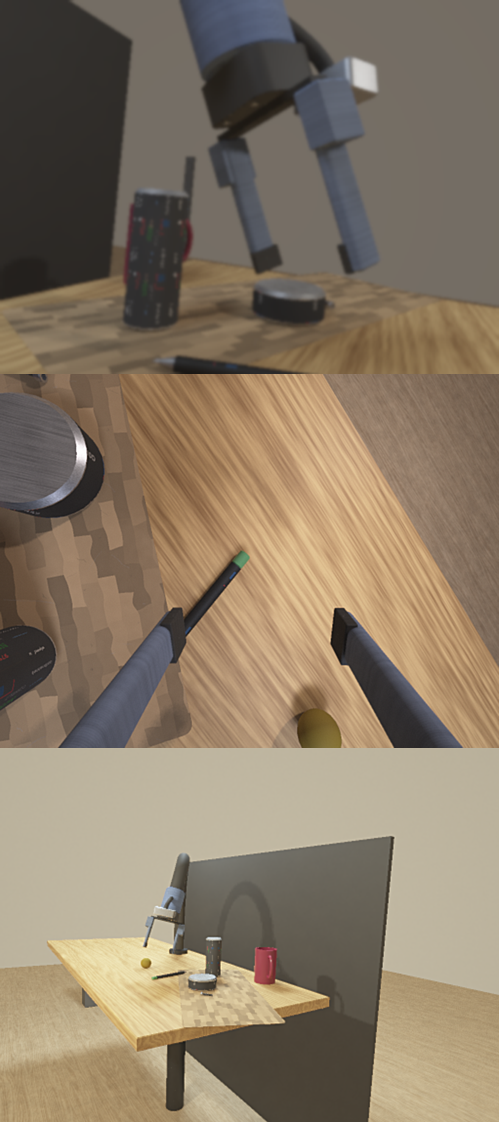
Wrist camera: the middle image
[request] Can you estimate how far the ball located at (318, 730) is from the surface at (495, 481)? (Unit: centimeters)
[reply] 190.2 centimetres
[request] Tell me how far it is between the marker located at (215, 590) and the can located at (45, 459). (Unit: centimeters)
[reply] 15.7 centimetres
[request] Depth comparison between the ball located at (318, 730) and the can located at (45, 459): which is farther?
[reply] the ball
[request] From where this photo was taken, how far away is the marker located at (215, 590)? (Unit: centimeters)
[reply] 19.0 centimetres
